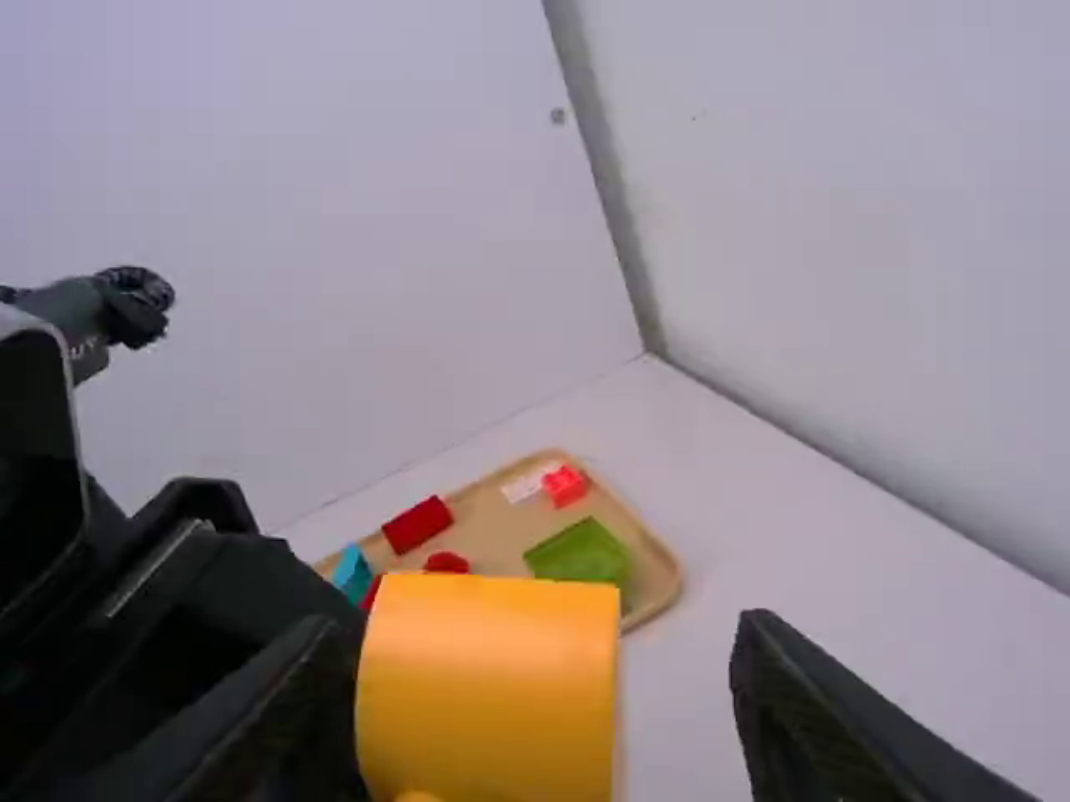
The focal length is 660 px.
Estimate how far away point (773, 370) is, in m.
0.627
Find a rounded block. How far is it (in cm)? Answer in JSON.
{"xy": [489, 685], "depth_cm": 7.8}
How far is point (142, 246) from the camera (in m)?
0.639
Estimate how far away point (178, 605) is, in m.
0.112
